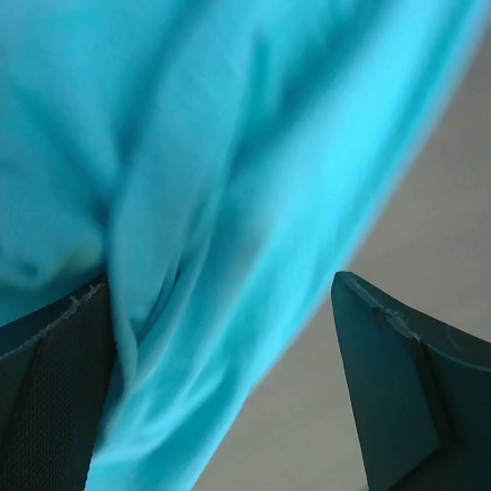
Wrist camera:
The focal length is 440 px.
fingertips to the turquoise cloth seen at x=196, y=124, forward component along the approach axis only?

3.7 cm in the pointing direction.

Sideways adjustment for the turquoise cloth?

1.1 cm left.

